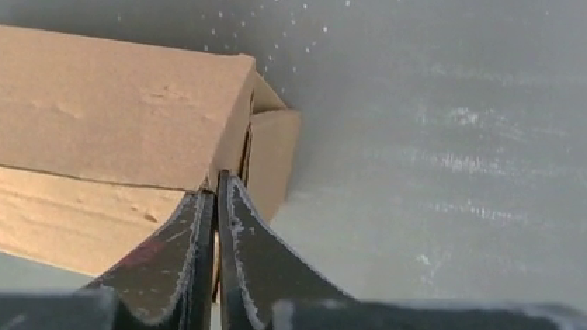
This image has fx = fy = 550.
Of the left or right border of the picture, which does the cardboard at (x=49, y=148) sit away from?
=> right
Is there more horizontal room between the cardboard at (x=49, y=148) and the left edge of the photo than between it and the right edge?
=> no
